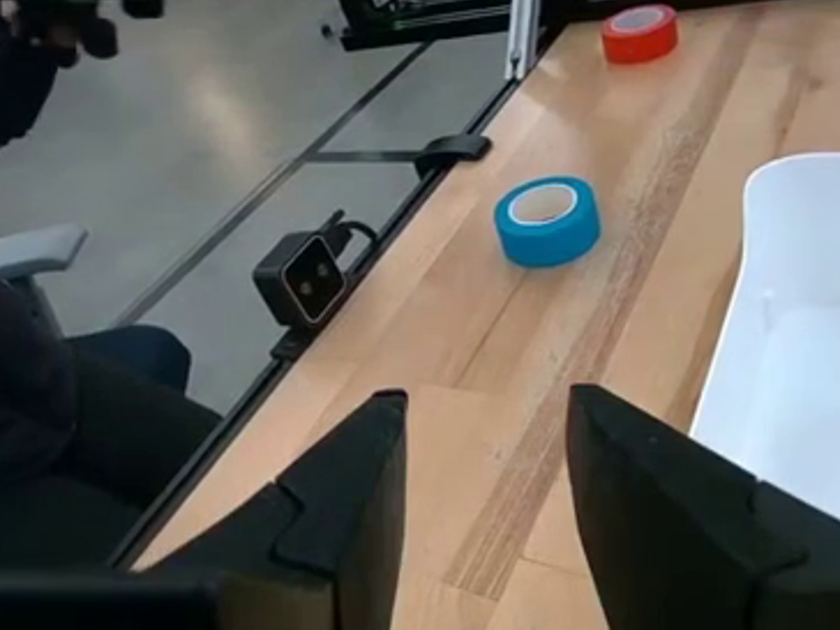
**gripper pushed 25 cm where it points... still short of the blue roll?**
Yes.

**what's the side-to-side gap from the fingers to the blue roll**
Right by 7.1 cm.

